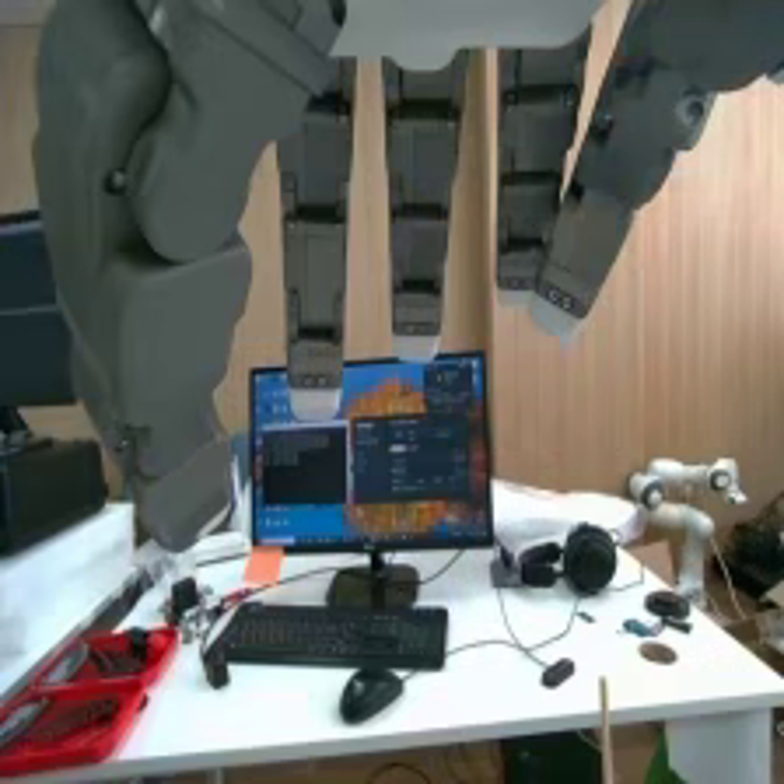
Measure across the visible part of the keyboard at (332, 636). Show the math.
True span ~ 44.2 cm
Edge pixels: (219, 634), (446, 639)
Span in pixels = sqrt((446 - 219)**2 + (639 - 634)**2) = 227 px
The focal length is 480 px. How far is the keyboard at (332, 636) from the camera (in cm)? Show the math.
Distance from the camera = focal length * true span / span in pixels = 480 * 44.2 / 227 = 93.5 cm
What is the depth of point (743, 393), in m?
2.795
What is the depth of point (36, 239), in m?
1.053
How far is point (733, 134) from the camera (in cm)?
272.3
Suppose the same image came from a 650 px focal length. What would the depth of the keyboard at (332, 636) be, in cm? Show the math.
Distance from the camera = focal length * true span / span in pixels = 650 * 44.2 / 227 = 126.6 cm
